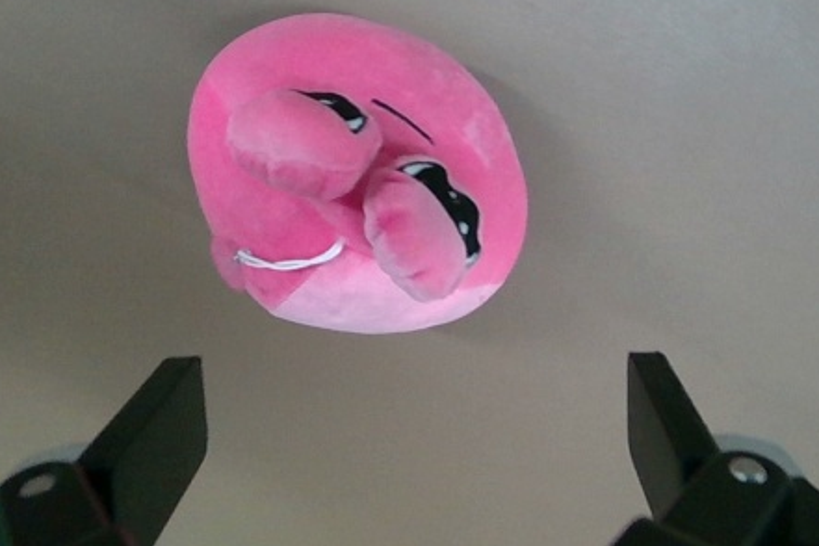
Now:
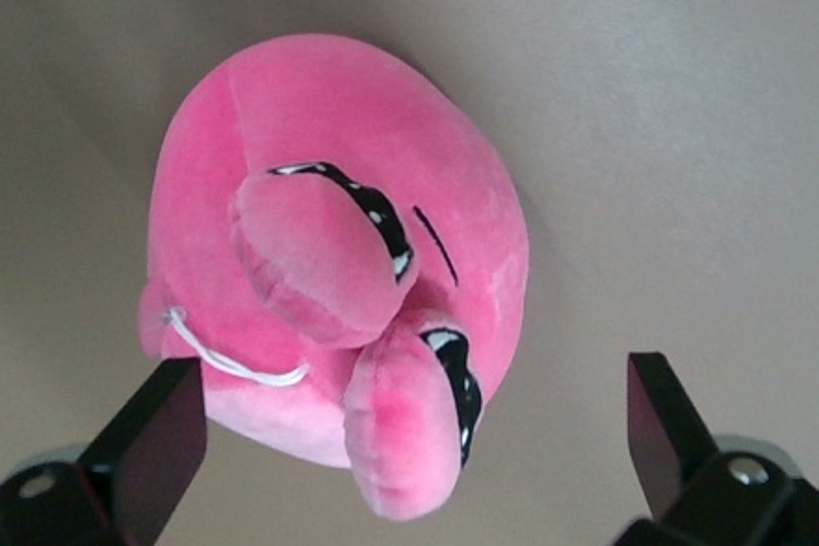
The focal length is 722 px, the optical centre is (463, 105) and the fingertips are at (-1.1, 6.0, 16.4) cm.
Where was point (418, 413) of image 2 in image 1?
[410, 213]
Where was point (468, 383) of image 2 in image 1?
[455, 194]
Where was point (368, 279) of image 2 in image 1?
[327, 133]
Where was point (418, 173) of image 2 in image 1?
[366, 76]
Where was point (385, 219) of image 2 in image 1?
[336, 103]
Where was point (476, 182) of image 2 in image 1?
[418, 68]
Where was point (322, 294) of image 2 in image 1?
[297, 154]
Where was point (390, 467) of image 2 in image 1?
[406, 257]
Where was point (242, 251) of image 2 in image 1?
[242, 160]
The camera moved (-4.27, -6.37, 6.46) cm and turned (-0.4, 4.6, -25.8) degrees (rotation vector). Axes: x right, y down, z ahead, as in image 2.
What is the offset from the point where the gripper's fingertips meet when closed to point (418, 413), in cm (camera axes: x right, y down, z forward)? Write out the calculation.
In image 1: (410, 213)
Lens distortion: small
With the camera's turn undone = (410, 213) rotated by (0.4, -4.6, 25.8) degrees = (312, 162)
Shift in y = 162 - 413 = -251 px
Pixels from centre = 162 - 105 = 57 px
Depth = (focal length * move down - pixels from centre * move ahead) / shift = (722 * (-6.37) - 57 * 6.46) / (-251) = (-4599.14 - 368.22) / (-251) = -4967.36 / (-251) = 19.8 cm
Right of the camera = (x - centre x) * depth / focal length = (418 - 463) * 19.8 / 722 = -1.2 cm
Down from the camera = (y - centre y) * depth / focal length = (413 - 105) * 19.8 / 722 = 8.4 cm
Offset = (right, down, depth) - fingertips = (-1.2, 8.4, 19.8) - (-1.1, 6.0, 16.4) = (-0.1, 2.4, 3.4) cm
Between the fingers? no
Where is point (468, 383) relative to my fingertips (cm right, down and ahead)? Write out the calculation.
In image 1: (455, 194)
Lens distortion: small
With the camera's turn undone = (455, 194) rotated by (0.4, -4.6, 25.8) degrees = (362, 164)
Shift in y = 164 - 383 = -219 px
Pixels from centre = 164 - 105 = 59 px
Depth = (focal length * move down - pixels from centre * move ahead) / shift = (722 * (-6.37) - 59 * 6.46) / (-219) = (-4599.14 - 381.14) / (-219) = -4980.28 / (-219) = 22.7 cm
Right of the camera = (x - centre x) * depth / focal length = (468 - 463) * 22.7 / 722 = 0.2 cm
Down from the camera = (y - centre y) * depth / focal length = (383 - 105) * 22.7 / 722 = 8.7 cm
Offset = (right, down, depth) - fingertips = (0.2, 8.7, 22.7) - (-1.1, 6.0, 16.4) = (1.3, 2.7, 6.3) cm
Between the fingers? no
